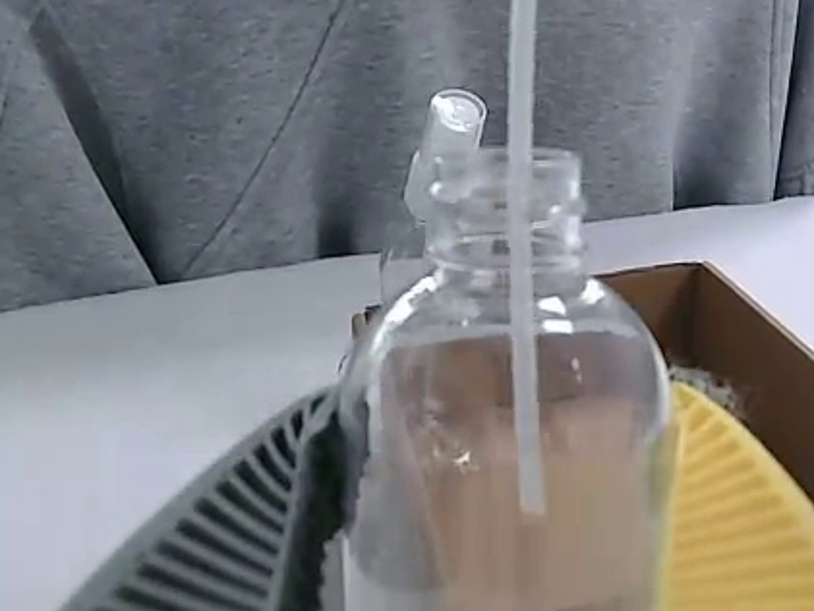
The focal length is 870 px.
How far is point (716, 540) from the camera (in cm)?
9.6
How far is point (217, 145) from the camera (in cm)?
51.0
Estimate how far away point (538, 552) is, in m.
0.098
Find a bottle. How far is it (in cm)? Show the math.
Position in the image: (466, 584)
Opposite edges: (339, 414), (669, 414)
Apparent size = 669 - 339 = 330 px
True size ≈ 4.1 cm
Depth = focal length · true size / apparent size = 870 · 4.1 / 330 = 10.8 cm
